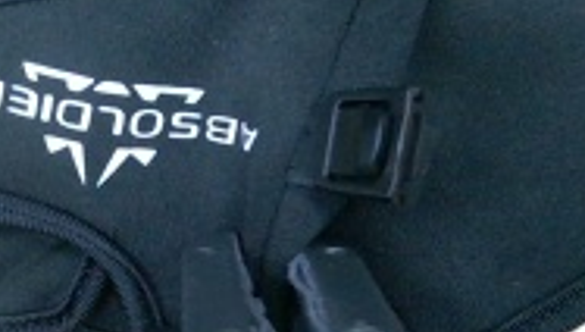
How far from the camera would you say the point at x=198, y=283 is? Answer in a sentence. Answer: From where the picture was taken, the point at x=198, y=283 is about 8.0 cm away.
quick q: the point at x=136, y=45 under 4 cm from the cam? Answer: No
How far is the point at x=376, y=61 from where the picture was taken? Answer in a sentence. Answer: The point at x=376, y=61 appears at a camera distance of 8.5 cm.
